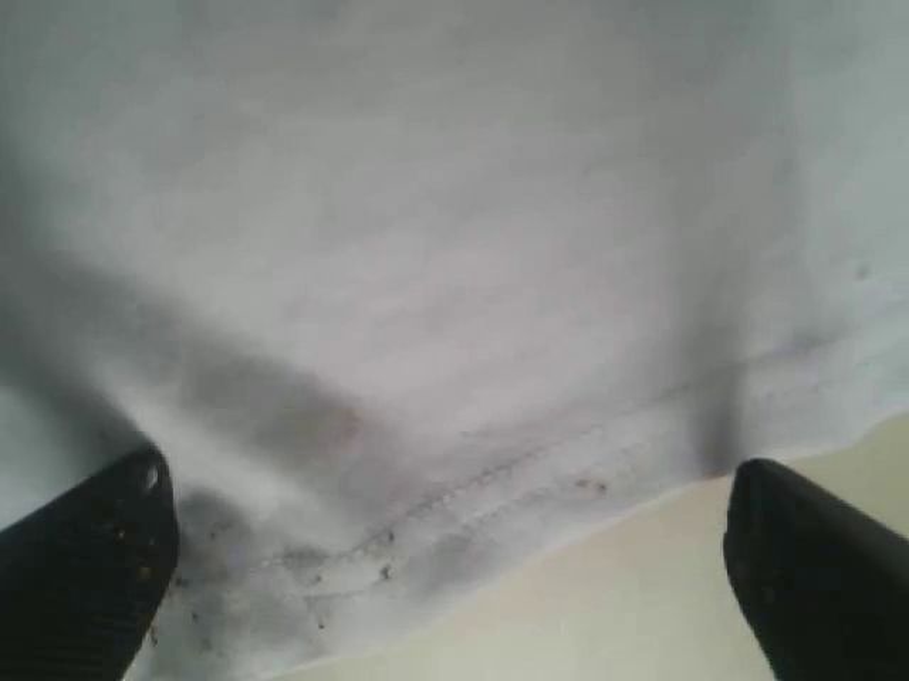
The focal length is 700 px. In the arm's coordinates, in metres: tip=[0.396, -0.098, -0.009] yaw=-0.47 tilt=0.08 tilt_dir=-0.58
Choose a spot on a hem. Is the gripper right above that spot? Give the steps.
Hem: pixel (469, 497)
Where the gripper would land: (442, 450)
Error right in the image ≈ 0.005 m
Error up in the image ≈ -0.011 m
Image right, in the arm's axes = (cos(yaw), sin(yaw)) = (cos(-0.47), sin(-0.47)) = (0.892, -0.453)
Image up, in the arm's axes = (-sin(yaw), cos(yaw)) = (0.453, 0.892)
Move = error right × image right + error up × image up = 0.005 × (0.892, -0.453) + (-0.011) × (0.453, 0.892) = (-0.001, -0.012) m
New position = tip + move = (0.396, -0.098) + (-0.001, -0.012) = (0.395, -0.110) m
Distance to move = √((-0.001)² + (-0.012)²) = 0.012 m
Lined up (within 0.02 m)? 0.012 < 0.02, so yes
